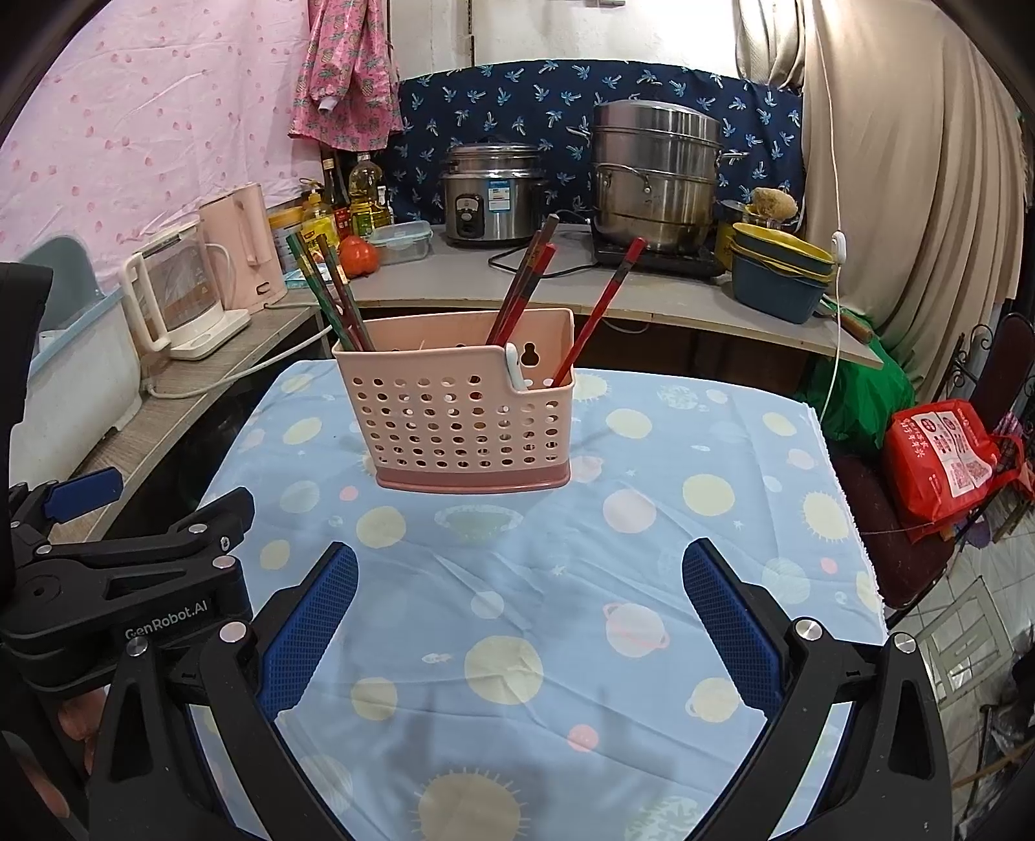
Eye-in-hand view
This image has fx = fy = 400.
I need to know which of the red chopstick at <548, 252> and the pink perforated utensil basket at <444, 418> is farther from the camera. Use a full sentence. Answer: Of the red chopstick at <548, 252> and the pink perforated utensil basket at <444, 418>, the one sitting further away is the pink perforated utensil basket.
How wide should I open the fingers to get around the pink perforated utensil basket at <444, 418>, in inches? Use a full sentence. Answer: Measured across, the pink perforated utensil basket at <444, 418> comes to 7.0 inches.
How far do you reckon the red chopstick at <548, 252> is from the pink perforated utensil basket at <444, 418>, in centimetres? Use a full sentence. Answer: The distance of the red chopstick at <548, 252> from the pink perforated utensil basket at <444, 418> is about 15.2 centimetres.
